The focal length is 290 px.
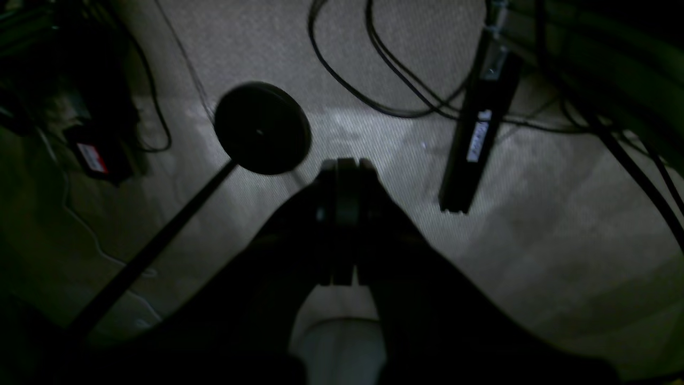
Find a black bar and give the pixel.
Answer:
[478, 139]

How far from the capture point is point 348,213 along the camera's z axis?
0.091 metres

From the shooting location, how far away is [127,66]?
0.242 m
